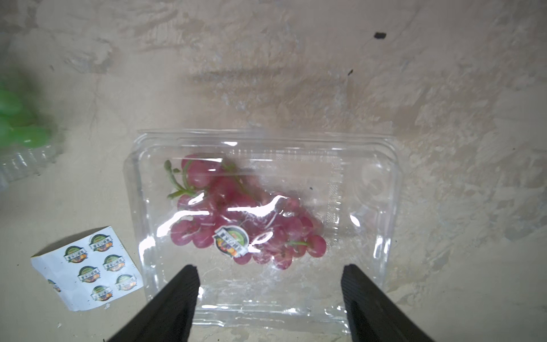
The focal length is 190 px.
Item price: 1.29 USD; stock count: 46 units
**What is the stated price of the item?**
The stated price of the item is 1.29 USD.

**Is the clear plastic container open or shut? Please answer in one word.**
Shut

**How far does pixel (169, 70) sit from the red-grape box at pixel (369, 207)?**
21.9cm

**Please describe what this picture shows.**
A clear plastic container holding a bunch of red grapes rests on a worn, pale surface between two dark gripper fingers, with a sheet of round stickers and a partly visible green item to the left.

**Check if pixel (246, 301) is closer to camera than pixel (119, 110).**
Nope

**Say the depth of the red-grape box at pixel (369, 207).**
18.8cm

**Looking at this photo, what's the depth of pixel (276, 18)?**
15.4cm

